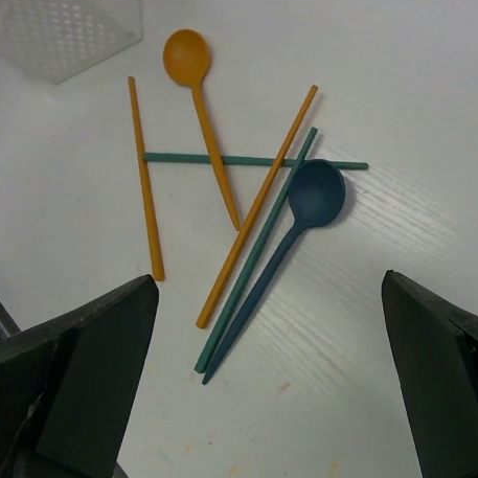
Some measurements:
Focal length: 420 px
**Question:** To get to the blue spoon near (316, 197), must the orange spoon near (198, 101) move right or left in the picture?
**Answer:** right

**Question:** The containers near (52, 18) needs to end up where the blue spoon near (316, 197) is; how far left/right, up/down and forward/back should it go by the camera's axes? No need to be exact.
**Answer:** right 206 millimetres; down 149 millimetres; back 62 millimetres

**Question:** Moving the gripper 500 millimetres ahead, are its fingertips left short of the orange spoon near (198, 101)? Reply YES or NO.
**Answer:** NO

